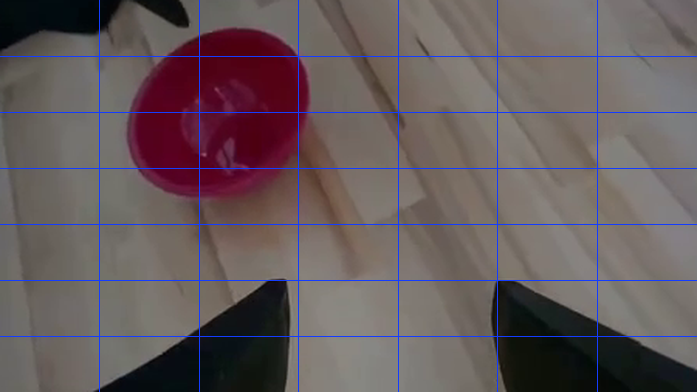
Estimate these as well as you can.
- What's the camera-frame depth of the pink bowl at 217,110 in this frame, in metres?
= 0.36
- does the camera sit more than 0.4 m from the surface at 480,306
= Nope.
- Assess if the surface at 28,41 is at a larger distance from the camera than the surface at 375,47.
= Yep.
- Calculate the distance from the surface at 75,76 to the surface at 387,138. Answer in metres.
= 0.28
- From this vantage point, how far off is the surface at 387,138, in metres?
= 0.34
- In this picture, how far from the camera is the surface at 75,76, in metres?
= 0.42
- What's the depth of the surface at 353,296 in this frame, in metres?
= 0.30
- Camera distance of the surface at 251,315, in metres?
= 0.08
